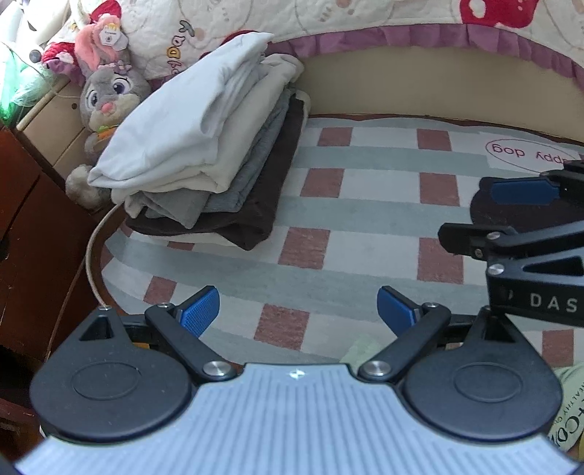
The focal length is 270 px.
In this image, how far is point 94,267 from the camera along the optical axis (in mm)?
439

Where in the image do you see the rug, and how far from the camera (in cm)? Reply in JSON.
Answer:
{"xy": [365, 225], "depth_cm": 41.5}

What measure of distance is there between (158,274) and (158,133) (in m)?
0.276

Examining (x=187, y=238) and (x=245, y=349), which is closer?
(x=245, y=349)

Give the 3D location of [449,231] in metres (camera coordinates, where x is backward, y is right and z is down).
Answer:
(-0.133, 0.084, 0.001)

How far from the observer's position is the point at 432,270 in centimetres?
34.5

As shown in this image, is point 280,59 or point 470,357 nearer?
point 470,357

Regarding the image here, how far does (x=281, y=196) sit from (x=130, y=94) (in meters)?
0.463

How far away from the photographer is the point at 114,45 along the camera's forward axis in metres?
0.457

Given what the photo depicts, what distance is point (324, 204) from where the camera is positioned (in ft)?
1.500

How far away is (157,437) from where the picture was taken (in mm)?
36

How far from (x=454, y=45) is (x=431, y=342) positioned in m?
0.501

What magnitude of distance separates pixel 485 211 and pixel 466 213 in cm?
3.8

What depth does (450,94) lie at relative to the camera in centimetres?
45.2

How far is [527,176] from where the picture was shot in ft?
1.227

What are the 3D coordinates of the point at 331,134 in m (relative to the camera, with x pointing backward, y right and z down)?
(-0.556, 0.077, -0.202)

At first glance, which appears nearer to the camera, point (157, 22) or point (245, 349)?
point (245, 349)

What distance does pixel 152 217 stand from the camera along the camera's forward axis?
1.319 feet
